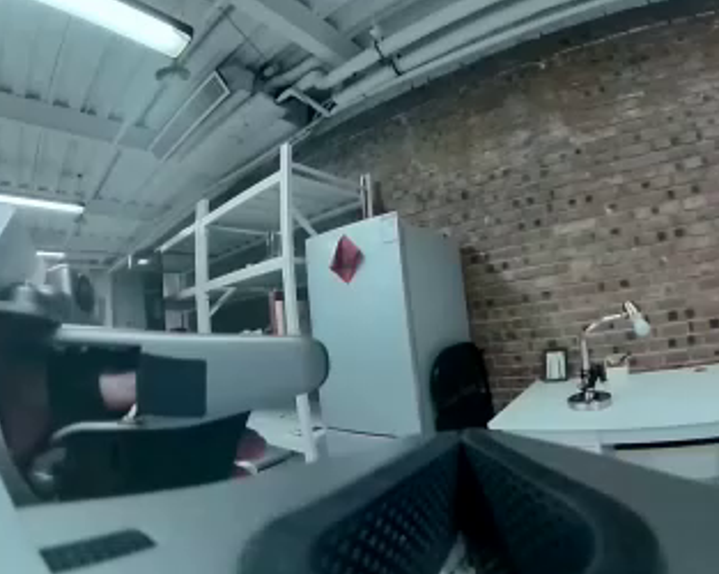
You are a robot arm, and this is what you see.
Is the spot at pixel <646, 12> or the spot at pixel <453, 72> the nearer one? Reply in plain English.
Answer:
The nearer one is the spot at pixel <646, 12>.
Depth to the spot at pixel <632, 70>, please. Give it in cm. Reply in plain English.
Answer:
The camera is 110 cm from the spot at pixel <632, 70>.
How far apart are the spot at pixel <205, 83> and the spot at pixel <561, 386> in real space, point to point (cm)? Reply in plain English.
Answer:
Somewhere around 267 cm.
Estimate, in the real 3D scene, the distance from the spot at pixel <646, 12> to the spot at pixel <453, 72>. Give it in cm. Reply in plain English.
Answer:
My estimate is 111 cm.
